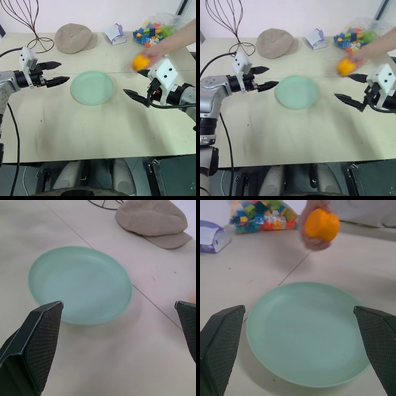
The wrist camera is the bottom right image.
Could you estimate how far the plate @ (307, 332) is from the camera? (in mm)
256
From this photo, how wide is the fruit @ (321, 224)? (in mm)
73
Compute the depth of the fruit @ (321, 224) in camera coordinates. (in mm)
321
